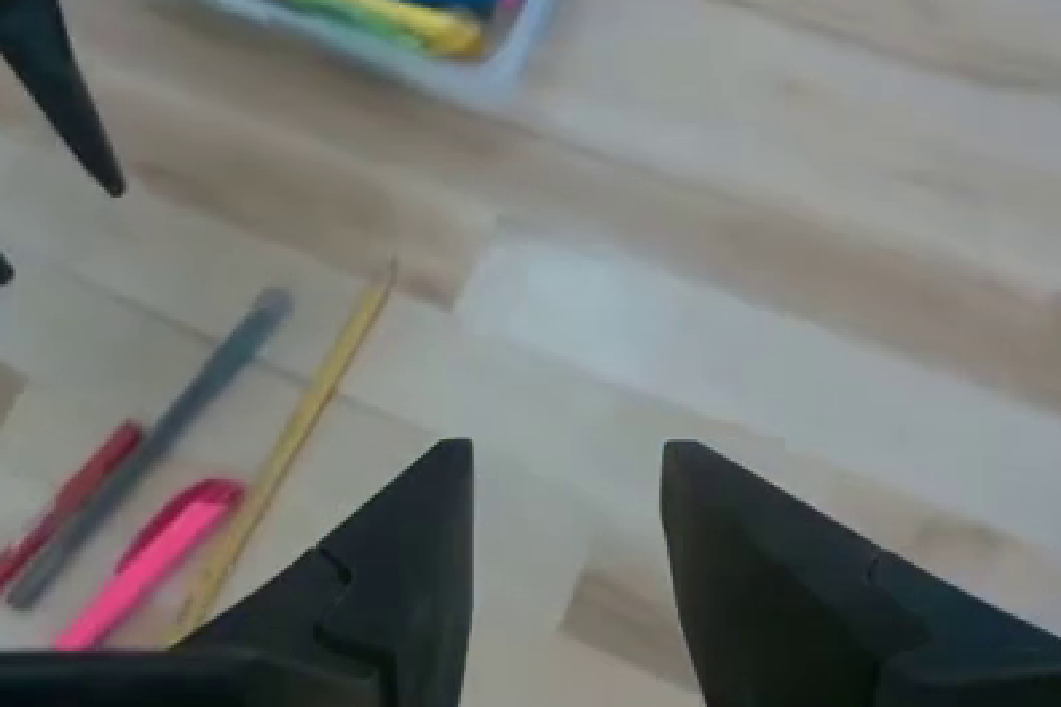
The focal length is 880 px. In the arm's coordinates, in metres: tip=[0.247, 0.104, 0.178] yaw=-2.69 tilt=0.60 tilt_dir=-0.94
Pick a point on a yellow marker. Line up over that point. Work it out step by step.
Yellow marker: pixel (451, 36)
Where the gripper would land: (584, 509)
Error right in the image ≈ -0.048 m
Error up in the image ≈ 0.178 m
Image right, in the arm's axes = (cos(yaw), sin(yaw)) = (cos(-2.69), sin(-2.69)) = (-0.900, -0.436)
Image up, in the arm's axes = (-sin(yaw), cos(yaw)) = (0.436, -0.900)
Move = error right × image right + error up × image up = -0.048 × (-0.900, -0.436) + 0.178 × (0.436, -0.900) = (0.121, -0.139) m
New position = tip + move = (0.247, 0.104) + (0.121, -0.139) = (0.368, -0.035) m
Length of the move = √(0.121² + (-0.139)²) = 0.184 m
Lined up before the move (within 0.02 m)? 0.184 ≥ 0.02, so no
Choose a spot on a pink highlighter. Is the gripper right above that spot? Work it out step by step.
Pink highlighter: pixel (202, 507)
Where the gripper would land: (584, 509)
Error right in the image ≈ -0.135 m
Error up in the image ≈ -0.001 m
Image right, in the arm's axes = (cos(yaw), sin(yaw)) = (cos(-2.69), sin(-2.69)) = (-0.900, -0.436)
Image up, in the arm's axes = (-sin(yaw), cos(yaw)) = (0.436, -0.900)
Move = error right × image right + error up × image up = -0.135 × (-0.900, -0.436) + (-0.001) × (0.436, -0.900) = (0.121, 0.060) m
New position = tip + move = (0.247, 0.104) + (0.121, 0.060) = (0.368, 0.164) m
Length of the move = √(0.121² + 0.060²) = 0.135 m
Lined up (within 0.02 m)? 0.135 ≥ 0.02, so no
